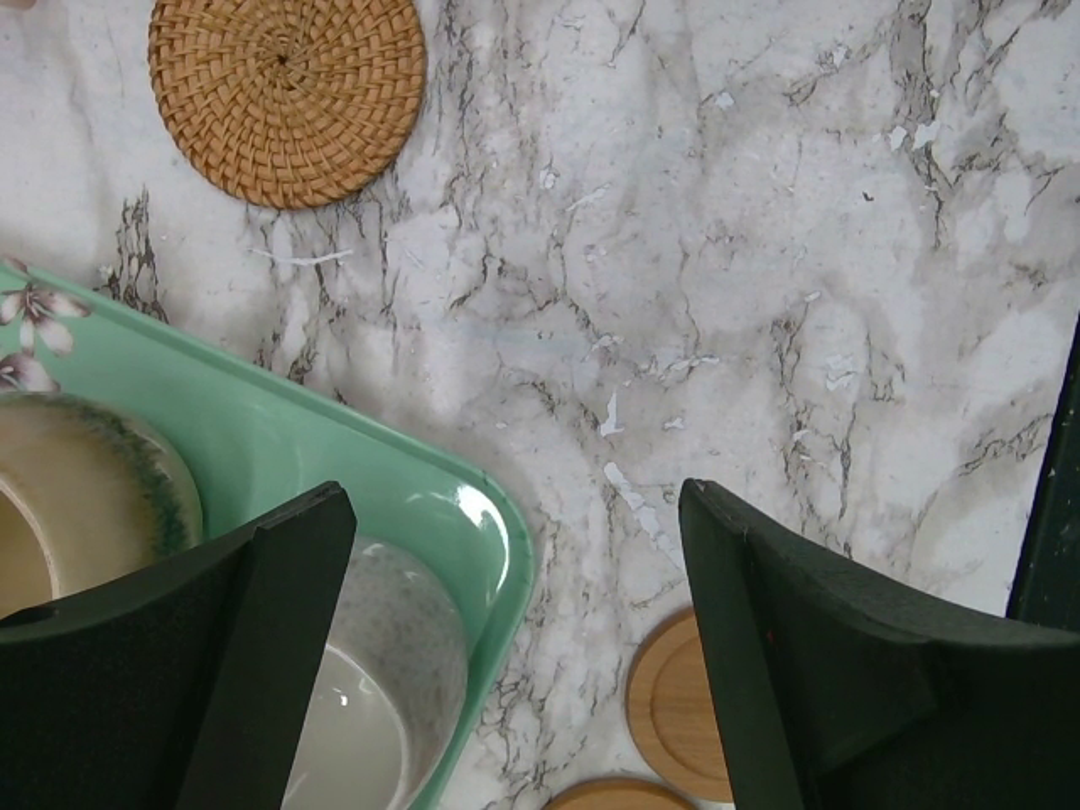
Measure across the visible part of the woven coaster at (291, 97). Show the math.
Physical size ~ 10.3 cm
Edge pixels: (159, 104), (419, 104)
Size in pixels = 419 - 159 = 260 px
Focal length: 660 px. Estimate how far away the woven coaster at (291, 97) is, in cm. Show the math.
Depth = focal length * physical size / size in pixels = 660 * 10.3 / 260 = 26.1 cm
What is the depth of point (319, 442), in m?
0.270
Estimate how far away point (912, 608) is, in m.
0.076
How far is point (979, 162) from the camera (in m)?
0.251
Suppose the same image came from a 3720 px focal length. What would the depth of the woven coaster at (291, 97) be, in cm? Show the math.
Depth = focal length * physical size / size in pixels = 3720 * 10.3 / 260 = 147.4 cm
